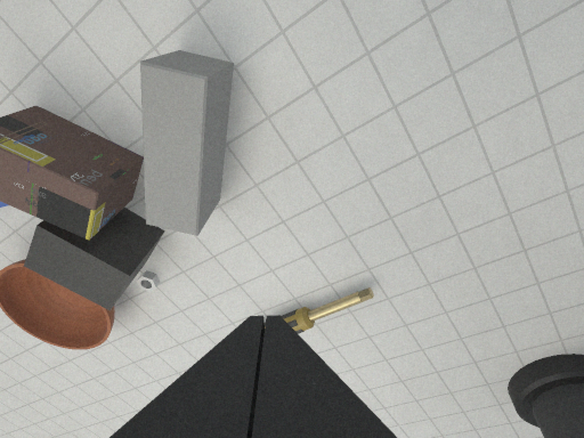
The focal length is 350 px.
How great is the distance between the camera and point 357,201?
25.6 centimetres

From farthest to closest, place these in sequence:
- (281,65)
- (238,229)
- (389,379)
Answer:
(389,379) → (238,229) → (281,65)

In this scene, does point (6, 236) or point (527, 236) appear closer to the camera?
point (527, 236)

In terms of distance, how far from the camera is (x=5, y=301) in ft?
1.029

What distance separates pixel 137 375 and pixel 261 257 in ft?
0.798

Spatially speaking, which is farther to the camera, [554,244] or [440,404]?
[440,404]

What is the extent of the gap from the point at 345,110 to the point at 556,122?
0.127 metres

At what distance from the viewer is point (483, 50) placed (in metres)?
0.197

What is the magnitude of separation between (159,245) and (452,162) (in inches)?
9.37

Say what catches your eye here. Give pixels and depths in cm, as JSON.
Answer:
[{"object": "block", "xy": [184, 137], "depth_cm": 19.0}, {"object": "bowl", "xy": [53, 309], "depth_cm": 34.3}, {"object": "box", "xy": [64, 171], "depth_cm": 20.9}, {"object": "nut", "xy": [148, 281], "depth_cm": 31.2}, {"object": "screwdriver", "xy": [308, 316], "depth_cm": 30.4}]

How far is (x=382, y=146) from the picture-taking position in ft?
0.762

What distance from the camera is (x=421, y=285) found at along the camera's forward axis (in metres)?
0.289

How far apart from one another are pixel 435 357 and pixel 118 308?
0.312m

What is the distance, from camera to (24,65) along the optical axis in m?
0.233

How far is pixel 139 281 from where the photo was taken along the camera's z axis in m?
0.313

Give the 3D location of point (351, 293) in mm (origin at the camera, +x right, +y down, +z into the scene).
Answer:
(52, 64, 302)

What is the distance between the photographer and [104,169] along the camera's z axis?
0.743 ft

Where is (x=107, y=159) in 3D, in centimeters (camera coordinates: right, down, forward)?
(-12.4, -4.0, 23.6)
